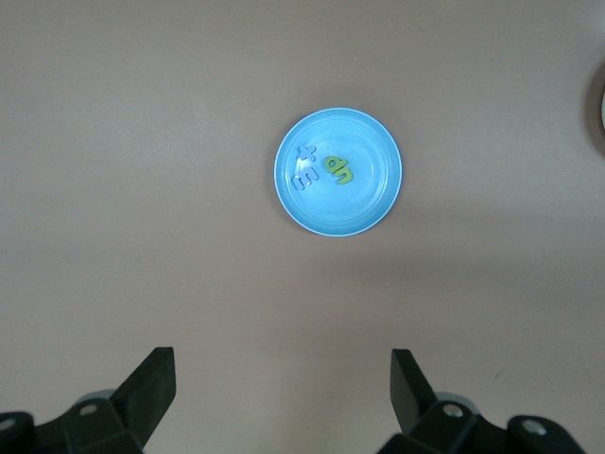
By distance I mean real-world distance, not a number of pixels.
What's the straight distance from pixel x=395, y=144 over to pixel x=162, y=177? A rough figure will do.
Estimated: 15 inches.

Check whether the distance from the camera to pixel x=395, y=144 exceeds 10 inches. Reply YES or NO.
YES

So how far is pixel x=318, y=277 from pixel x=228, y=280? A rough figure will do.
Around 6 inches.

